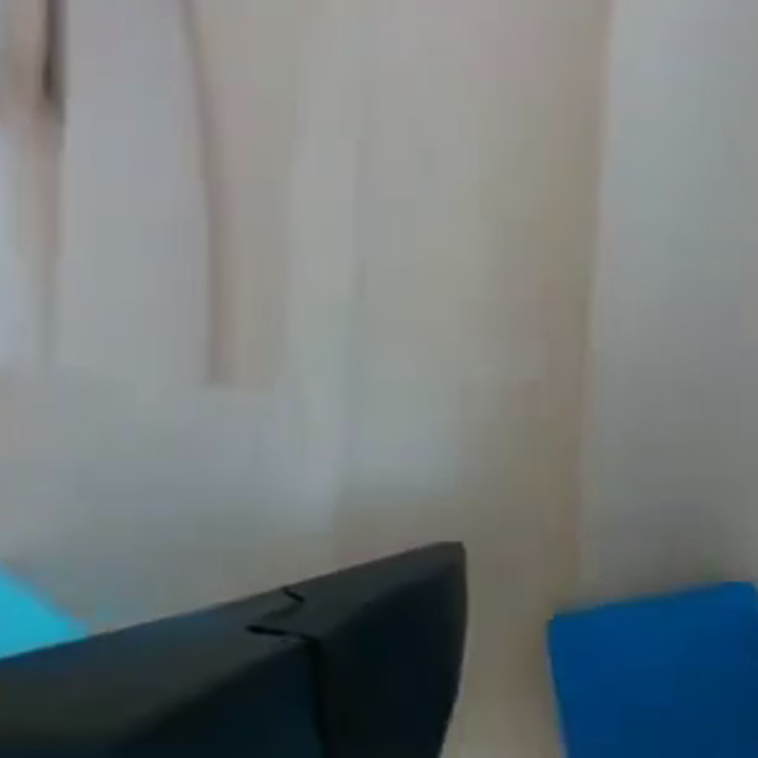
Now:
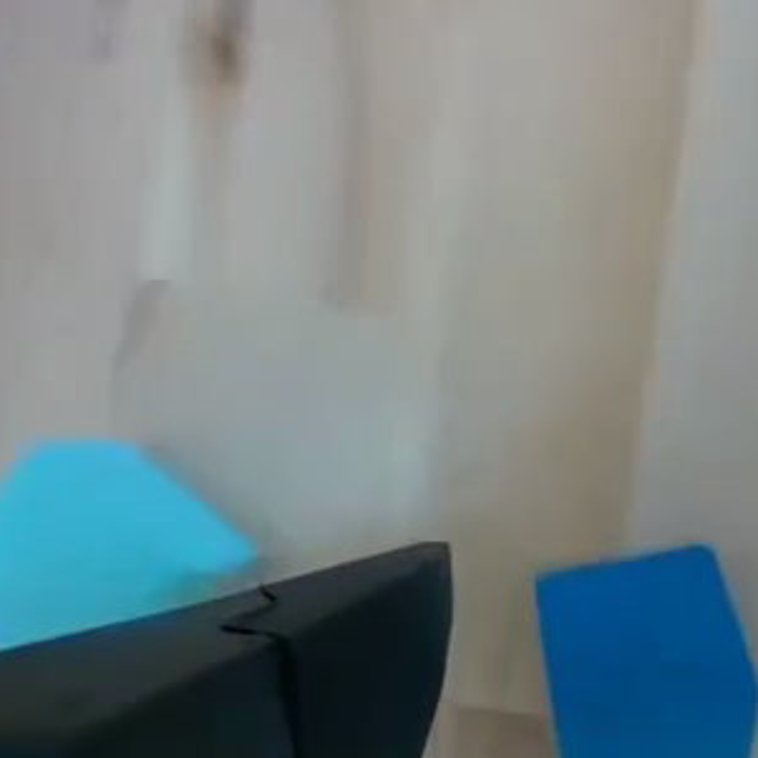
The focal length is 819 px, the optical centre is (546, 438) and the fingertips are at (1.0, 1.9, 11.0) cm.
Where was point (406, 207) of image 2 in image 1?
[281, 248]
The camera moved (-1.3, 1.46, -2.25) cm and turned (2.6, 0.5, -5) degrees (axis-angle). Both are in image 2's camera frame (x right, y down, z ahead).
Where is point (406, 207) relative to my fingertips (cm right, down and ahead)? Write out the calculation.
In image 1: (281, 248)
Lens distortion: small
With the camera's turn undone = (281, 248) rotated by (-2.6, -0.5, 5) degrees = (292, 264)
Shift in x = 292 - 406 = -114 px
Pixels from centre = 292 - 546 = -254 px
Depth = (focal length * move right - pixels from centre * move ahead) / shift = (819 * (-1.3) - (-254) * (-2.25)) / (-114) = (-1064.7 - 571.5) / (-114) = -1636.2 / (-114) = 14.4 cm
Right of the camera = (x - centre x) * depth / focal length = (406 - 546) * 14.4 / 819 = -2.5 cm
Down from the camera = (y - centre y) * depth / focal length = (207 - 438) * 14.4 / 819 = -4.1 cm
Offset = (right, down, depth) - fingertips = (-2.5, -4.1, 14.4) - (1.0, 1.9, 11.0) = (-3.5, -6.0, 3.4) cm
Would closing now pinch that exact spot? no
